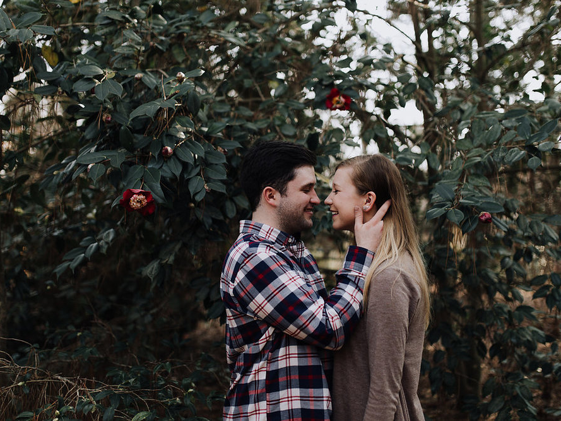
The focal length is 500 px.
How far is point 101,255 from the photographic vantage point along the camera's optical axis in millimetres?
3095

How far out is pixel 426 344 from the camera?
9.46 ft

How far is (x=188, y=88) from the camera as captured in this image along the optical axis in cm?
186

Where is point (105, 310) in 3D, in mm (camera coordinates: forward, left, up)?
(3208, 1135, -652)

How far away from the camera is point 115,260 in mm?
3012

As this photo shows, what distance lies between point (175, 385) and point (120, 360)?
57 cm

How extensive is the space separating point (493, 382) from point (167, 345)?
1746mm

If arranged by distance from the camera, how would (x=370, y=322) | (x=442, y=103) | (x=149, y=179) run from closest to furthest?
1. (x=370, y=322)
2. (x=149, y=179)
3. (x=442, y=103)

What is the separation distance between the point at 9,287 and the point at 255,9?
2133mm

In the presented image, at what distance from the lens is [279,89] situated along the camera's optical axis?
8.22 ft

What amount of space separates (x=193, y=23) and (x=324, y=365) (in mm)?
1818

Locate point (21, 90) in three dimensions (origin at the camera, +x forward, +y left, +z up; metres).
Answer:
(2.24, 1.17, 0.54)

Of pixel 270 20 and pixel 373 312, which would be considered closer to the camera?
pixel 373 312

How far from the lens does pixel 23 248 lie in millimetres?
2825

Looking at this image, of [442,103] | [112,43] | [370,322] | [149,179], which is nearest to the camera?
[370,322]

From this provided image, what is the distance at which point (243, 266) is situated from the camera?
4.69 feet

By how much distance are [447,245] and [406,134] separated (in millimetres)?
779

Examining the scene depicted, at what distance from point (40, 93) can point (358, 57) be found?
1602 mm

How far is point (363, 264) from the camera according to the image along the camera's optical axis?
1452mm

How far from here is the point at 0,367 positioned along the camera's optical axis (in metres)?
2.04

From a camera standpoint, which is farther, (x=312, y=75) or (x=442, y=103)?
(x=442, y=103)

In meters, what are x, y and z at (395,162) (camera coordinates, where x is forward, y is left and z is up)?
(2.22, -0.52, 0.21)
